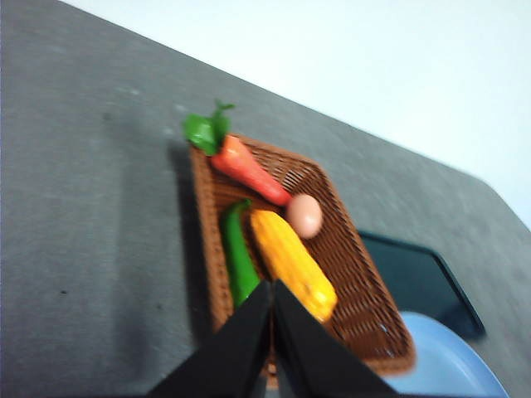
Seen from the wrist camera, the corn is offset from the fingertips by 0.8 inches to the right.
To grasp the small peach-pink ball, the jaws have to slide right.
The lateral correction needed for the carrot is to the left.
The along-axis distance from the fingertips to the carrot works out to 12.2 inches.
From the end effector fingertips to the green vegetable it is 8.9 inches.
